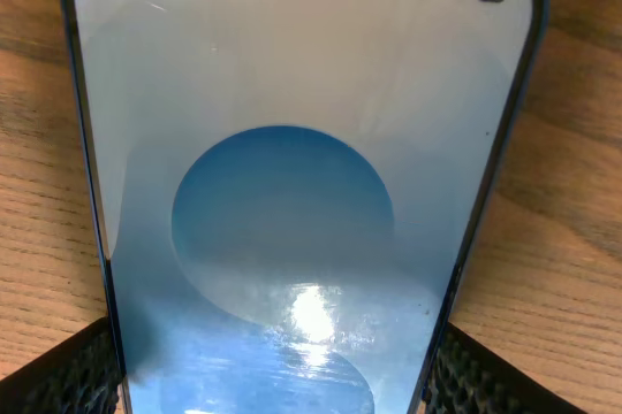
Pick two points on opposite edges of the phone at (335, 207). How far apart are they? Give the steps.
Physical size ≈ 7.9 cm
Endpoints: (93, 207), (483, 207)
Apparent size = 483 - 93 = 390 px
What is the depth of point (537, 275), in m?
0.088
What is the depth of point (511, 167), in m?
0.077
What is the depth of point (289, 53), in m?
0.062
